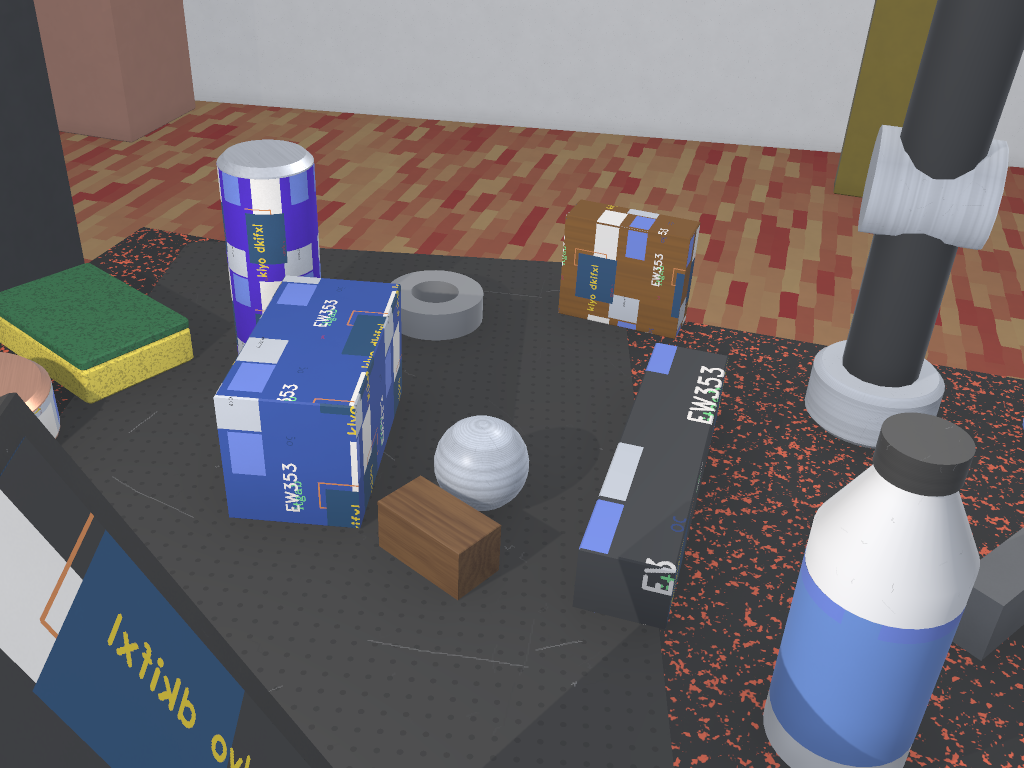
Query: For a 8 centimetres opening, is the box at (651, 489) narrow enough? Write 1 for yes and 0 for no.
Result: 1
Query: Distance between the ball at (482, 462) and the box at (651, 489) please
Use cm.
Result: I'd say 8.2 centimetres.
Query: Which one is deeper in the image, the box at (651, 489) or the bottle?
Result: That's the box.
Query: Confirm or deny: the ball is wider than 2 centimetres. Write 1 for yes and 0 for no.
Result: 1
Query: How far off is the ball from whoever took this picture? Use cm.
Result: Looks like 49.9 centimetres.
